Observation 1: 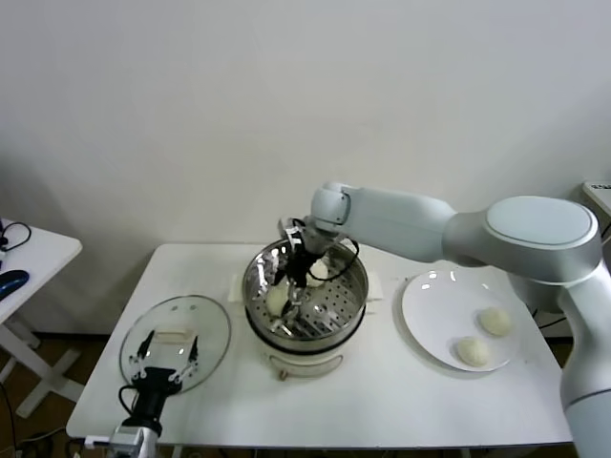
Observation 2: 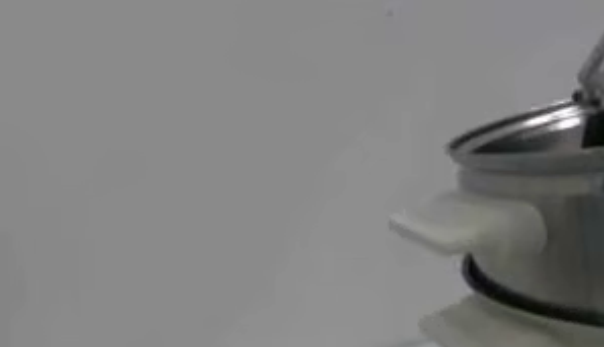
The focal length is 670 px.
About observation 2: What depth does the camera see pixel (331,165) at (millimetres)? Its depth is about 661 mm.
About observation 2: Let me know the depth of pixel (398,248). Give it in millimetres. About 679 mm from the camera.
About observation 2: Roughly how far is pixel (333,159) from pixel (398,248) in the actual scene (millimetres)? Somewhere around 111 mm.
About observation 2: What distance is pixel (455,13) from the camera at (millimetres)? The depth is 665 mm.
